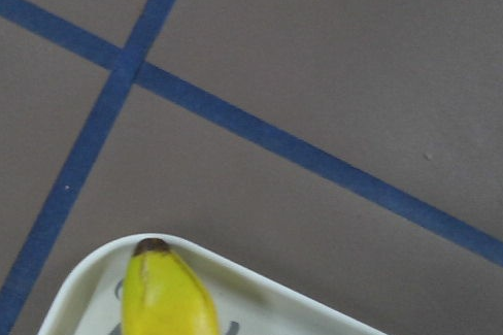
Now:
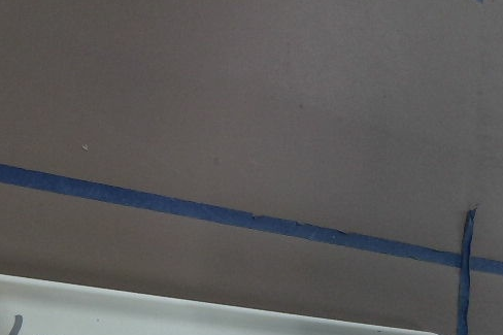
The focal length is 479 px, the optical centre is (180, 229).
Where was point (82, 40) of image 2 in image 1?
[456, 16]
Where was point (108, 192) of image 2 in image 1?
[439, 221]
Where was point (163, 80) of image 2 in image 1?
out of view
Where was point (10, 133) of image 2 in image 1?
[344, 114]
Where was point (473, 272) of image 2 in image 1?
out of view
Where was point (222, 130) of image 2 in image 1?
out of view
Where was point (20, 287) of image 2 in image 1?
[313, 315]
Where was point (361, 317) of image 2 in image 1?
out of view
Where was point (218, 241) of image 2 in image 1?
out of view
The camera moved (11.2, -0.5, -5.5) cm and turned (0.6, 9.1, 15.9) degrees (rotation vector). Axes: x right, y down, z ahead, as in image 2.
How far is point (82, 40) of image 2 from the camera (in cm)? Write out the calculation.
Same point in image 1: (456, 16)
Lens distortion: small
Corrected for the turn = (456, 16) rotated by (-0.6, -9.1, -15.9) degrees = (301, -18)
Parallax in x = 301 - 82 = 219 px
Pixels from centre = 301 - 180 = 121 px
Depth = (focal length × move right - pixels from centre × move ahead) / parallax = (479 × 11.2 - 121 × (-5.5)) / 219 = (5364.8 - (-665.5)) / 219 = 6030.3 / 219 = 27.5 cm
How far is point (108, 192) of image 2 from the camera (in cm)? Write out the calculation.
Same point in image 1: (439, 221)
Lens distortion: small
Corrected for the turn = (439, 221) rotated by (-0.6, -9.1, -15.9) degrees = (338, 171)
Parallax in x = 338 - 108 = 230 px
Pixels from centre = 338 - 180 = 158 px
Depth = (focal length × move right - pixels from centre × move ahead) / parallax = (479 × 11.2 - 158 × (-5.5)) / 230 = (5364.8 - (-869)) / 230 = 6233.8 / 230 = 27.1 cm
